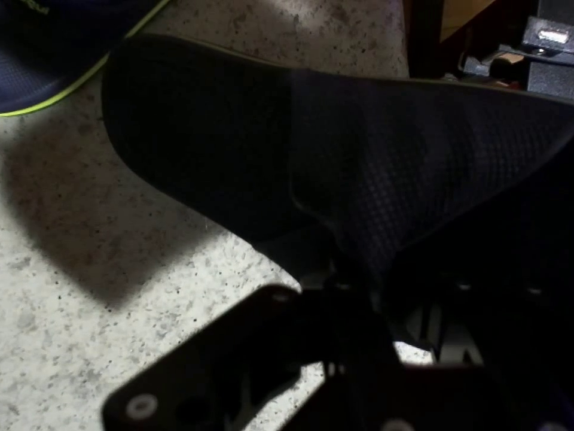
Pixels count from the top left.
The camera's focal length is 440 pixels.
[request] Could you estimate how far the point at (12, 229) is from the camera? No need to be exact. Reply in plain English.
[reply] From the lens, the point at (12, 229) is about 34 centimeters away.
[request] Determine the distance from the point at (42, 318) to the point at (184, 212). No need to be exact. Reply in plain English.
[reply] Measured in 3D, the distance from the point at (42, 318) to the point at (184, 212) is 15 centimeters.
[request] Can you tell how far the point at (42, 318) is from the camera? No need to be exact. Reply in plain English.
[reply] Seen from the camera, the point at (42, 318) lies at a depth of 35 centimeters.
